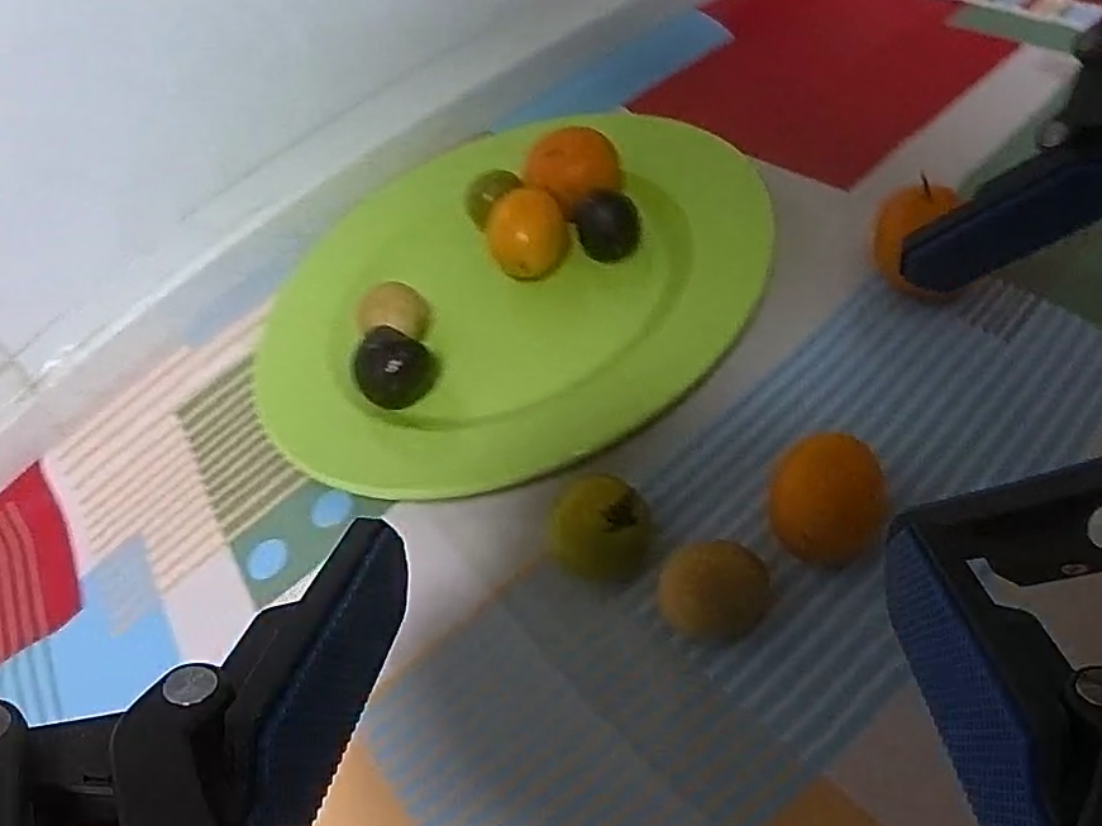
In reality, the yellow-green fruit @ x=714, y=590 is 0.028 meters wide.
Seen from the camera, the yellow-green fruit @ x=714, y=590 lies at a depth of 0.179 meters.
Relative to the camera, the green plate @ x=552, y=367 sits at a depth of 0.274 meters.
